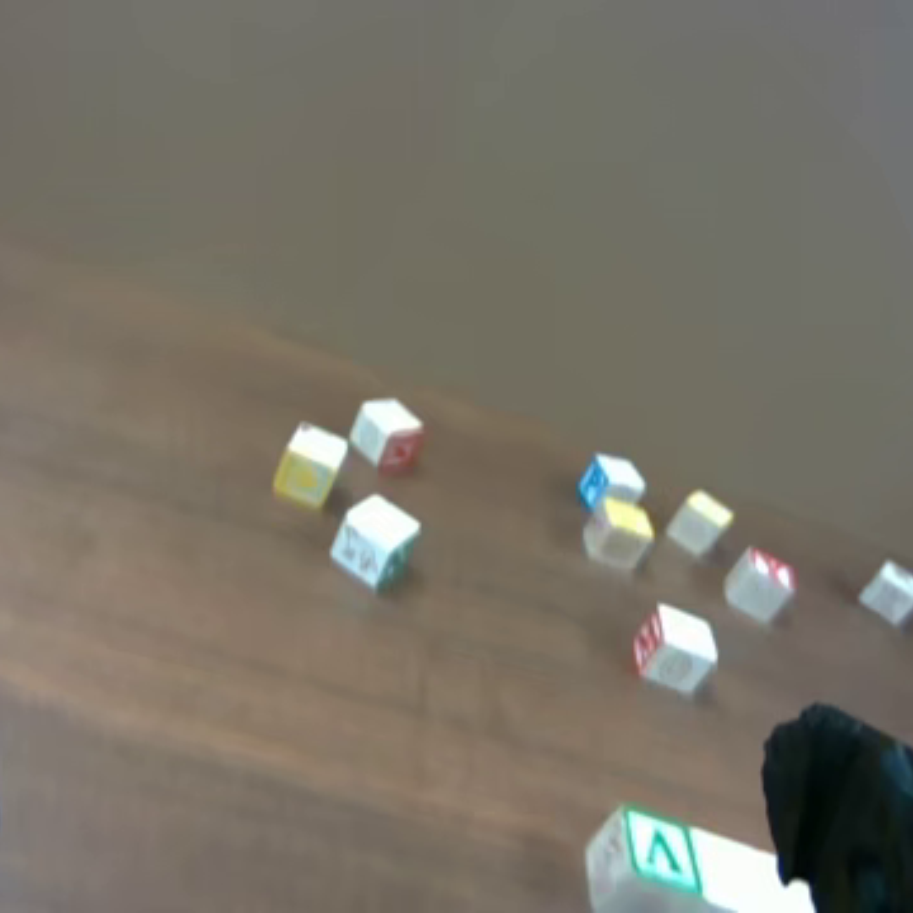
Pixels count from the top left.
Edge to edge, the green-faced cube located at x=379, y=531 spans 1.5 inches.
